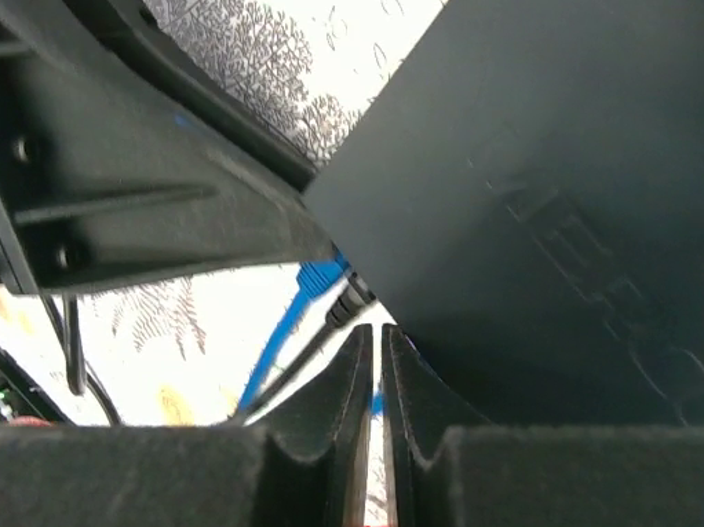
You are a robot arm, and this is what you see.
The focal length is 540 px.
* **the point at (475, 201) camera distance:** 11 cm
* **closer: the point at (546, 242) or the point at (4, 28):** the point at (546, 242)
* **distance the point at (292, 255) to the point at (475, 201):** 6 cm
